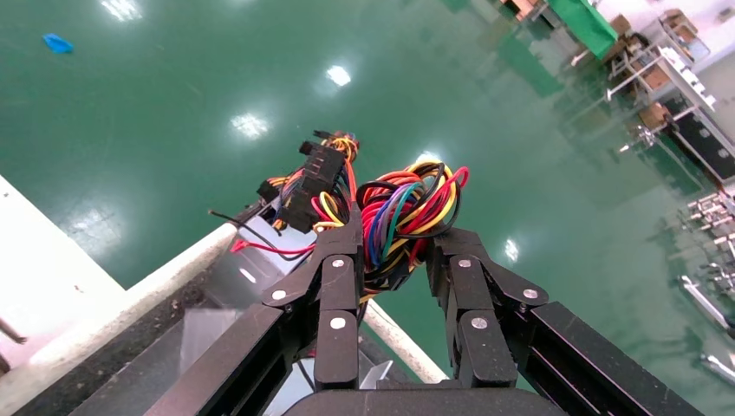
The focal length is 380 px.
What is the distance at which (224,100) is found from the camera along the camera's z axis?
1684mm

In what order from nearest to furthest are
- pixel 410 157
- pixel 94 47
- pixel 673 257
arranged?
pixel 94 47 → pixel 410 157 → pixel 673 257

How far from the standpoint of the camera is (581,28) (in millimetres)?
5095

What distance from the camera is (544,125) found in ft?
13.223

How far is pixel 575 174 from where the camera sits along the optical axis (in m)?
3.886

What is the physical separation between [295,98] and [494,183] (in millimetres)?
1603

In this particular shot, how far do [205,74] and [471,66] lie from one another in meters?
2.693

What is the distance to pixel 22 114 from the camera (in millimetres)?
1191

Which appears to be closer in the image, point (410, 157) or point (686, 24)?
point (410, 157)

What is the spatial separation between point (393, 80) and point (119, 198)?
1934 millimetres

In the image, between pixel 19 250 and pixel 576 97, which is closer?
pixel 19 250

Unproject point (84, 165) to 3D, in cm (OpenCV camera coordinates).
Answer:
(-93.5, -15.4, 122.6)

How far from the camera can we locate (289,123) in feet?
6.108

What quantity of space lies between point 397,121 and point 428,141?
0.866 feet

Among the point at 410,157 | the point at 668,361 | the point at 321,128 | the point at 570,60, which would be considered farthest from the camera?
the point at 570,60

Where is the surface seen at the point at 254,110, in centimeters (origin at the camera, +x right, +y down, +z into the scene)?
(-54.1, -47.5, 176.4)

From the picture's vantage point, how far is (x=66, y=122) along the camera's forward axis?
49.38 inches

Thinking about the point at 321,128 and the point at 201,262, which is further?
the point at 321,128

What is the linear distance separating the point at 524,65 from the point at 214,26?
3.921 m

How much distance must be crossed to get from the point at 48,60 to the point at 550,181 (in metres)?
3.530

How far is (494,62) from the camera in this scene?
4.046 m

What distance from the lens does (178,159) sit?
143.1cm

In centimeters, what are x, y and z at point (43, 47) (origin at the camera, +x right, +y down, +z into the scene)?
(-115.9, -58.6, 133.1)
